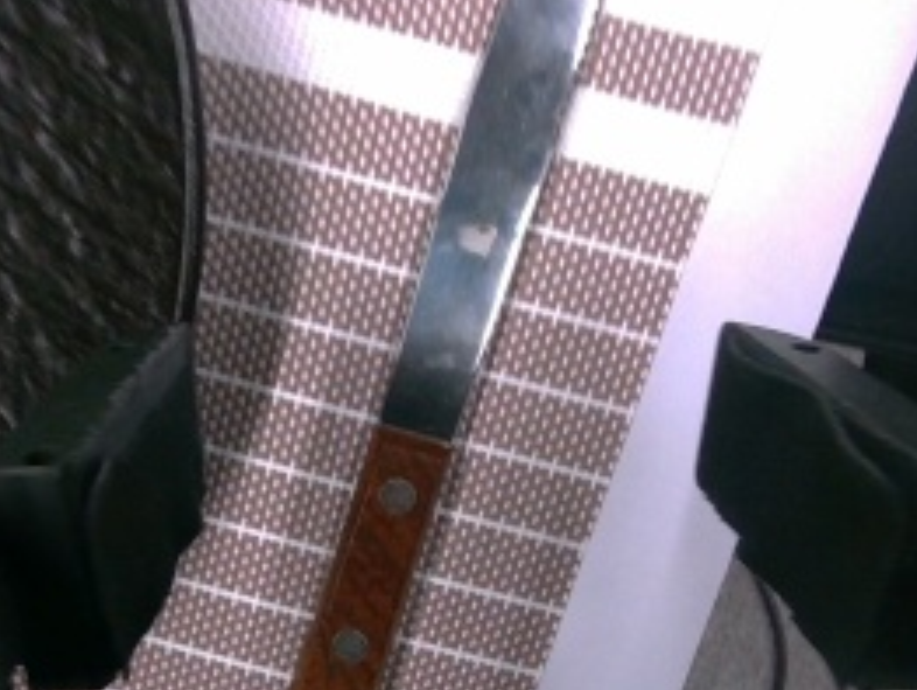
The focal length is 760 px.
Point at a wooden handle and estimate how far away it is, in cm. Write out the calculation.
Position in the image: (351, 639)
Opposite edges: (315, 621), (388, 644)
Size in the image = sqrt((388 - 315)**2 + (644 - 621)**2) = 77 px
Physical size ~ 1.4 cm
Depth = focal length * physical size / size in the image = 760 * 1.4 / 77 = 13.8 cm
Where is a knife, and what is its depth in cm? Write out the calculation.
Position in the image: (540, 33)
Opposite edges: (388, 390), (458, 412)
Size in the image = sqrt((458 - 388)**2 + (412 - 390)**2) = 73 px
Physical size ~ 1.2 cm
Depth = focal length * physical size / size in the image = 760 * 1.2 / 73 = 12.5 cm
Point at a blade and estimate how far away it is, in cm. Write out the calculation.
Position in the image: (526, 82)
Opposite edges: (447, 190), (531, 215)
Size in the image = sqrt((531 - 447)**2 + (215 - 190)**2) = 88 px
Physical size ~ 1.4 cm
Depth = focal length * physical size / size in the image = 760 * 1.4 / 88 = 12.1 cm
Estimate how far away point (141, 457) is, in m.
0.082
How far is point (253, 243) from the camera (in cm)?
12.6
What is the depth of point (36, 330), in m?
0.116
